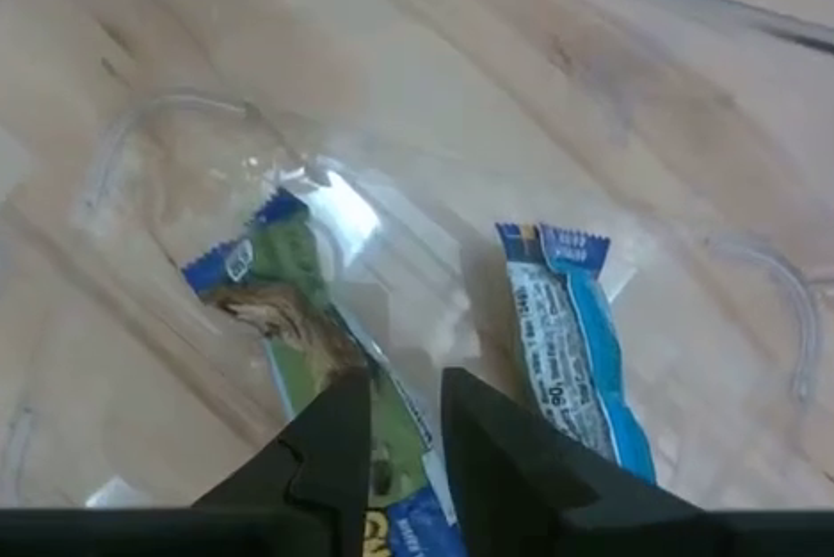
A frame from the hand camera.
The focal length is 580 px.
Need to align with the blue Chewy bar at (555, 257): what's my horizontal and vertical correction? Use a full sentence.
Aligning the claw with the blue Chewy bar at (555, 257) in the gripper's frame takes 4.4 cm right and 1.0 cm up.
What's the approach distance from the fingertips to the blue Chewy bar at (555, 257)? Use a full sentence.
Projected onto the approach axis, the distance from the fingertips to the blue Chewy bar at (555, 257) comes to 5.3 cm.
